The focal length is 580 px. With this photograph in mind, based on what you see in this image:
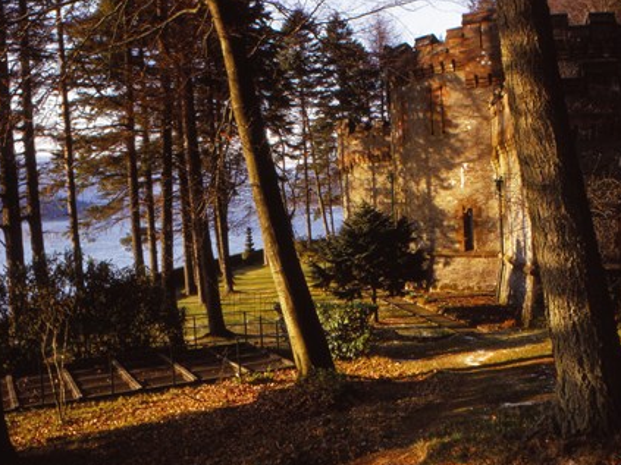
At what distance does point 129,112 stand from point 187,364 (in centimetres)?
870

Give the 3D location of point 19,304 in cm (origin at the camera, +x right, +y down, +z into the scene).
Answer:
(-706, 175, 1473)

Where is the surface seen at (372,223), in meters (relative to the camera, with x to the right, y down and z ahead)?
(2.17, -0.31, 20.34)

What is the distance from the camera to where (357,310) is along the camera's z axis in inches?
568

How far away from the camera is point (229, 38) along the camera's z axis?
31.9 ft

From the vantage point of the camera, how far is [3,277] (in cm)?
1500

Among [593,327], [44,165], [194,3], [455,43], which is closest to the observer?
[593,327]

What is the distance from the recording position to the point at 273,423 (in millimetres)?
8968

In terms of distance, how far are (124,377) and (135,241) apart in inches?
368

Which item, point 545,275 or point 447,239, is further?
point 447,239

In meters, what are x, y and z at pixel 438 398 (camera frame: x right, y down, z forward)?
(2.05, 2.66, 9.24)

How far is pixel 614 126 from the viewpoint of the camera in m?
16.5

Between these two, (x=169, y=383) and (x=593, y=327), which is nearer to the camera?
(x=593, y=327)

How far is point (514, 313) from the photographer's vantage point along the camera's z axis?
64.9 ft

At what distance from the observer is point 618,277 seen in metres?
15.9

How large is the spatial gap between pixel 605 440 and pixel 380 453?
2831 millimetres

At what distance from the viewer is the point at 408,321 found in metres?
20.7

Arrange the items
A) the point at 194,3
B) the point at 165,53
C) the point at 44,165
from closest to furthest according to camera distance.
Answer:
the point at 194,3 → the point at 165,53 → the point at 44,165

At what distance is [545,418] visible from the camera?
5.63 m

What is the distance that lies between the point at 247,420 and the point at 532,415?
456cm

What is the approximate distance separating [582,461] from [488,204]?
67.6 feet

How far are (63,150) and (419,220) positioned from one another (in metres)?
15.4
